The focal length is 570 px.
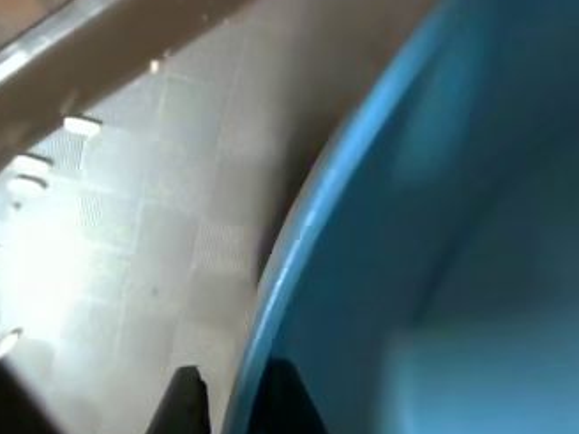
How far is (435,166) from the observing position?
0.103 metres

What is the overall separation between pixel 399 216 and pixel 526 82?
0.031 metres

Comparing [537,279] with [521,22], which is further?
[537,279]

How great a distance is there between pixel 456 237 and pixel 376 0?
4.6 centimetres

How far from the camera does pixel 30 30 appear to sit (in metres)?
0.098

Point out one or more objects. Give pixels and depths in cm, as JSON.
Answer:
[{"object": "bowl", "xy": [562, 240], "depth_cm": 11.3}]

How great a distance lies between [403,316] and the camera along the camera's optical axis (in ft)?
0.371

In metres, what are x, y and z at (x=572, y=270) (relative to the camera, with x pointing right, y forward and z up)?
(0.054, 0.115, -0.010)

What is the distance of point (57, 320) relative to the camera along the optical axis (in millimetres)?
122

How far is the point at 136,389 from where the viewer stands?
129 mm

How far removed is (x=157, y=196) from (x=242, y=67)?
3.1cm

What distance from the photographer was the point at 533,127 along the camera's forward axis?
0.345 feet

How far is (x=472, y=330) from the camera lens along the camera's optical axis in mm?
117

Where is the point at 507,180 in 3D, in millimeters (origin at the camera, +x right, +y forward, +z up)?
(40, 109, 7)

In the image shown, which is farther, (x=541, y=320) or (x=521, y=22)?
(x=541, y=320)

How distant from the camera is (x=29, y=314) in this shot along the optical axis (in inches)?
4.76

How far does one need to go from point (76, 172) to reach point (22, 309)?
3.5 centimetres
